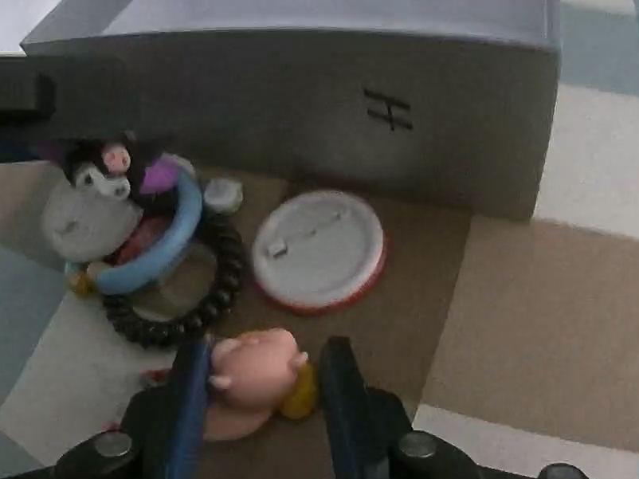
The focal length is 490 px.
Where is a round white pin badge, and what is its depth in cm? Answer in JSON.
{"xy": [319, 251], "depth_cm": 14.7}
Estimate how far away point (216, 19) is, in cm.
23.9
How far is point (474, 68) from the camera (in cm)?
9.8
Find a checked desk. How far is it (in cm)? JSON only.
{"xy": [613, 307], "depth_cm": 11.0}
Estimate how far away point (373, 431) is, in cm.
8.2
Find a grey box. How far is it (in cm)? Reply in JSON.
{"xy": [335, 115], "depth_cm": 13.3}
